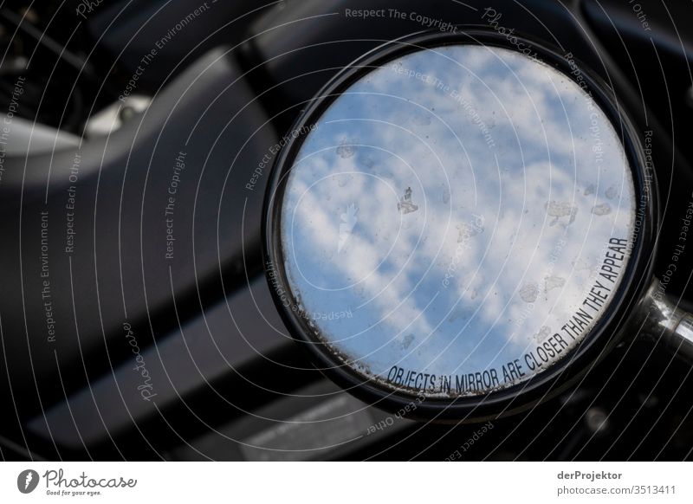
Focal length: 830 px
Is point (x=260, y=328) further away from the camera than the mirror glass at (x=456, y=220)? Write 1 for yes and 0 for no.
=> 1
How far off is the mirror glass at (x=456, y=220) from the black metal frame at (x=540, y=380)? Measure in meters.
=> 0.046
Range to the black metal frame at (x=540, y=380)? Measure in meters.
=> 0.211
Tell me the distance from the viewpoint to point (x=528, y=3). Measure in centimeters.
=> 23.6
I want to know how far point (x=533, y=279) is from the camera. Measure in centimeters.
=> 21.4
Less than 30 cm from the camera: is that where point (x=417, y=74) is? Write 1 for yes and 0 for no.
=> 1
